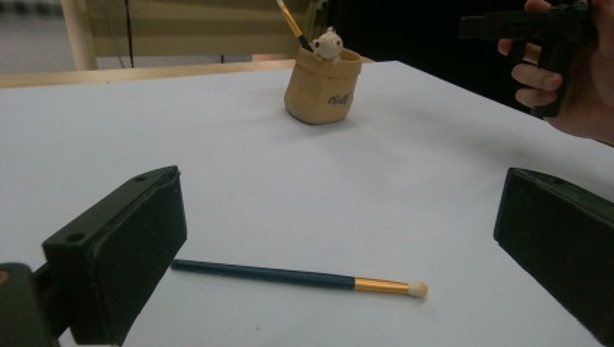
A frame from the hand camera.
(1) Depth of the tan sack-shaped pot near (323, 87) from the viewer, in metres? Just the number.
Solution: 0.35
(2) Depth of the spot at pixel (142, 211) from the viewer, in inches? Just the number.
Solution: 3
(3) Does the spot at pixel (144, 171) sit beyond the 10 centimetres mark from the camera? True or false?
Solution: True
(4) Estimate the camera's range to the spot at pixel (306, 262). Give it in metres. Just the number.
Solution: 0.21
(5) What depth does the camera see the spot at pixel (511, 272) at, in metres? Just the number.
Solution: 0.23
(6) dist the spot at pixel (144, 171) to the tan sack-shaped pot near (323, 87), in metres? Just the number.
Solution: 0.20
